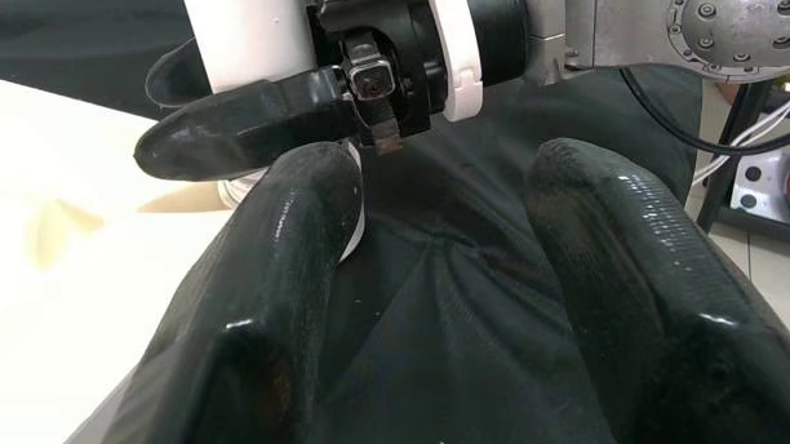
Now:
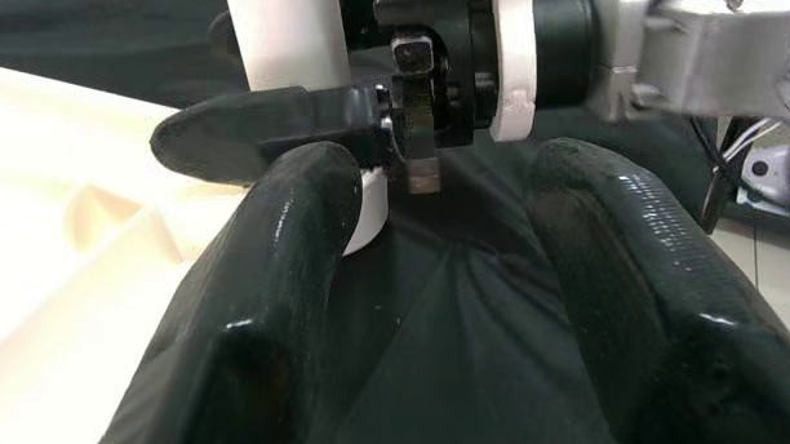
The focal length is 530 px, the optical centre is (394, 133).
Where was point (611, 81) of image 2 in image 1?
moved
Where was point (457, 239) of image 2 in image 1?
[438, 234]
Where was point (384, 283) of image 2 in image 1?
[364, 276]
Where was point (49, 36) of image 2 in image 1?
[41, 35]
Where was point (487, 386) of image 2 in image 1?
[463, 377]
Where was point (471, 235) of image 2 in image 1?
[453, 230]
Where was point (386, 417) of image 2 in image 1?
[362, 407]
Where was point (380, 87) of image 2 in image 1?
moved
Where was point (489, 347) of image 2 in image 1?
[467, 339]
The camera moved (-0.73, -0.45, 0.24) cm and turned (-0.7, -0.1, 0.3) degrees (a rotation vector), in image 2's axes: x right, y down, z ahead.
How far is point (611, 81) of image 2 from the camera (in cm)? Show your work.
In image 1: it moved, so can't triangulate
Depth by eye: about 15.7 cm
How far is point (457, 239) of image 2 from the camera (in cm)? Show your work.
In image 1: (438, 234)
Lens distortion: small
Without the rotation = (438, 234) rotated by (0.7, 0.1, -0.3) degrees = (439, 227)
Shift in x = 439 - 457 = -18 px
Pixels from centre = 439 - 394 = 45 px
Depth = (focal length * move right - pixels from centre * move ahead) / shift = (530 * (-0.73) - 45 * 0.24) / (-18) = (-386.9 - 10.8) / (-18) = -397.7 / (-18) = 22.1 cm
